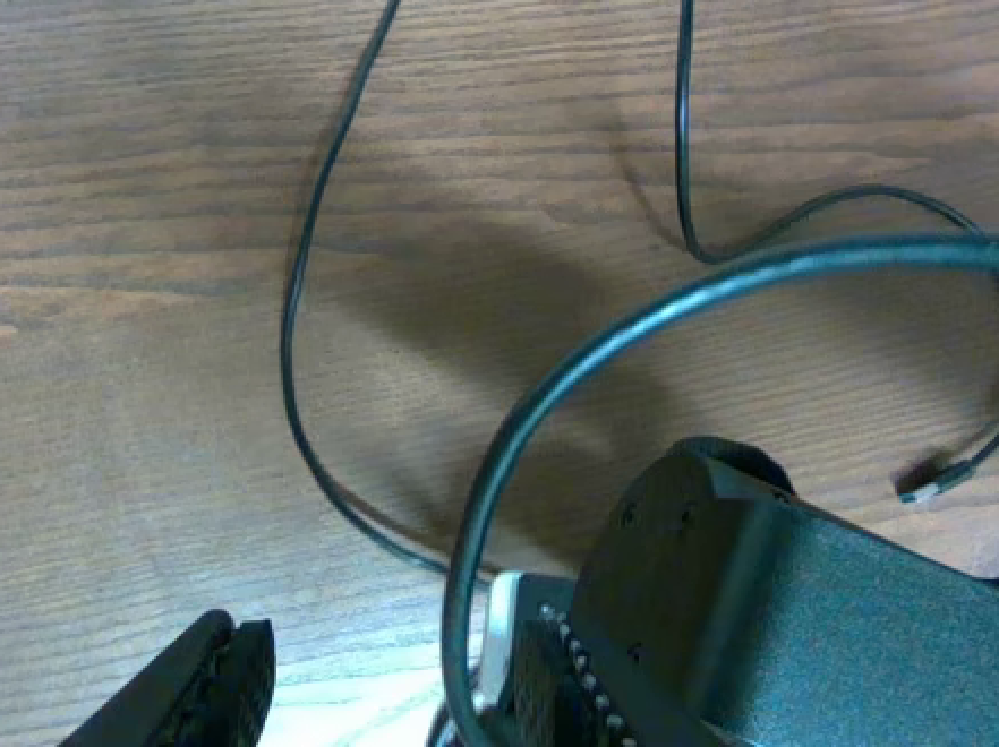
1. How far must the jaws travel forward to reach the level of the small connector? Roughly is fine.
Roughly 0.23 meters
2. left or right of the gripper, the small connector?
Right
